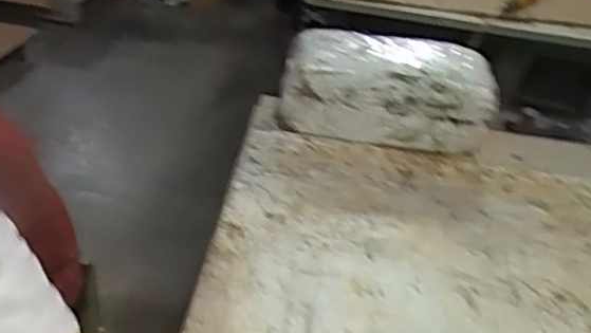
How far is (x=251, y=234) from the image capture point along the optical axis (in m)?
0.637

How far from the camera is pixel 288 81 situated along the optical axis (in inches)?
31.93

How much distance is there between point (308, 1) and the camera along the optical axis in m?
1.534

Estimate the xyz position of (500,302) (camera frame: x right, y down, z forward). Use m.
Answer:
(0.187, 0.124, 0.587)

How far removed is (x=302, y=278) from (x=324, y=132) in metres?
0.268

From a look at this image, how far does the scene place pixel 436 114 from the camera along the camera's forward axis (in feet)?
2.558

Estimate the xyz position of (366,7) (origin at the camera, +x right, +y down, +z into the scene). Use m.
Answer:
(0.151, -0.339, 1.382)

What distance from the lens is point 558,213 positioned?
0.706 metres

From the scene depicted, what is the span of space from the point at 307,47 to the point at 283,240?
11.08 inches

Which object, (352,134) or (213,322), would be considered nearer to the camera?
(213,322)

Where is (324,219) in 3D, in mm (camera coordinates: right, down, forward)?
(30, 55, 666)

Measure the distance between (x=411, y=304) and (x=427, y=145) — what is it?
28.2cm

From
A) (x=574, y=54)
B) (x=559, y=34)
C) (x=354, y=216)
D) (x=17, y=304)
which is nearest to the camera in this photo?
(x=17, y=304)

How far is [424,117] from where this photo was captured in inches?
31.03

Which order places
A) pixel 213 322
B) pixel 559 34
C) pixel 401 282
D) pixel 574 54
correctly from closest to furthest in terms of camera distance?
pixel 213 322, pixel 401 282, pixel 559 34, pixel 574 54

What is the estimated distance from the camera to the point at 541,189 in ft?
2.446

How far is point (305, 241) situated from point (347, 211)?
0.068m

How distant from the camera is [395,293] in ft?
1.911

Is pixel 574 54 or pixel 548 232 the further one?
pixel 574 54

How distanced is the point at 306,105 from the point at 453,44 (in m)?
0.211

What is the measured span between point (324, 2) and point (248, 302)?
3.471ft

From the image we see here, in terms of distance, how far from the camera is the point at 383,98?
0.778 meters

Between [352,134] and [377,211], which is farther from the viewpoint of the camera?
[352,134]
